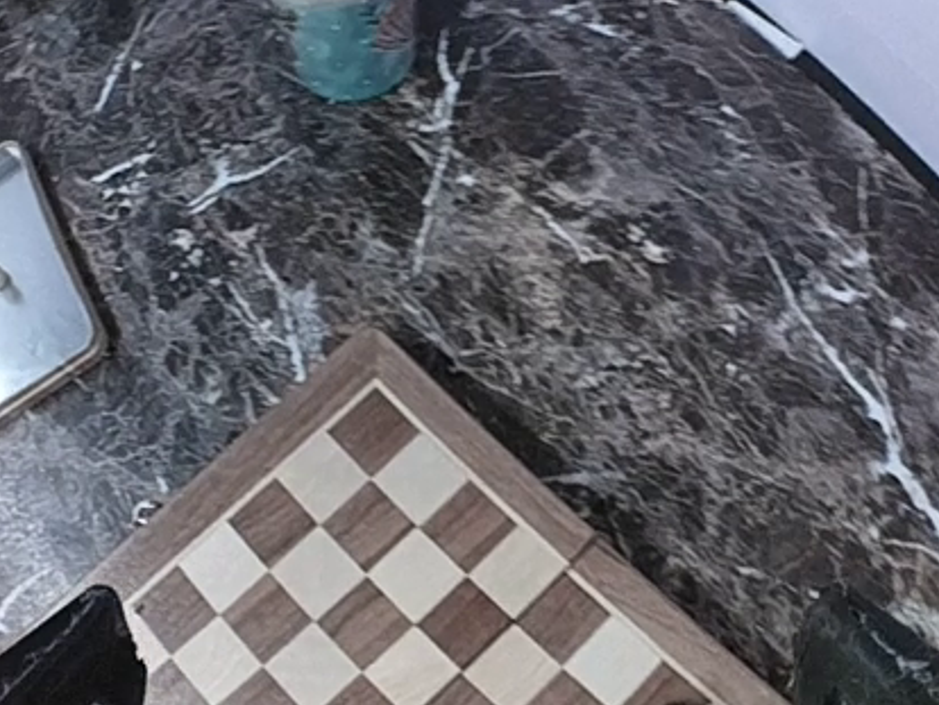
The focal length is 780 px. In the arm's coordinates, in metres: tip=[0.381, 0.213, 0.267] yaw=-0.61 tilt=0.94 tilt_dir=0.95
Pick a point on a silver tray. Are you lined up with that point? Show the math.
Silver tray: pixel (39, 332)
Going straight down, the gripper lands at: (466, 639)
Error right in the image: about -0.237 m
Error up in the image: about 0.147 m
Image right, in the arm's axes = (cos(yaw), sin(yaw)) = (cos(-0.61), sin(-0.61)) = (0.820, -0.573)
Image up, in the arm's axes = (-sin(yaw), cos(yaw)) = (0.573, 0.820)
Move = error right * image right + error up * image up = -0.237 * (0.820, -0.573) + 0.147 * (0.573, 0.820) = (-0.110, 0.256) m
New position = tip + move = (0.381, 0.213) + (-0.110, 0.256) = (0.271, 0.469) m
Distance to move = sqrt((-0.110)^2 + 0.256^2) = 0.279 m
Lined up (within 0.02 m)? 0.279 >= 0.02, so no
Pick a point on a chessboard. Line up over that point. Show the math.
Chessboard: pixel (366, 604)
Going straight down, the gripper lands at: (466, 639)
Error right in the image: about -0.043 m
Error up in the image: about 0.015 m
Image right, in the arm's axes = (cos(yaw), sin(yaw)) = (cos(-0.61), sin(-0.61)) = (0.820, -0.573)
Image up, in the arm's axes = (-sin(yaw), cos(yaw)) = (0.573, 0.820)
Move = error right * image right + error up * image up = -0.043 * (0.820, -0.573) + 0.015 * (0.573, 0.820) = (-0.027, 0.037) m
New position = tip + move = (0.381, 0.213) + (-0.027, 0.037) = (0.354, 0.250) m
Distance to move = sqrt((-0.027)^2 + 0.037^2) = 0.046 m
Lined up already (within 0.02 m)? 0.046 >= 0.02, so no
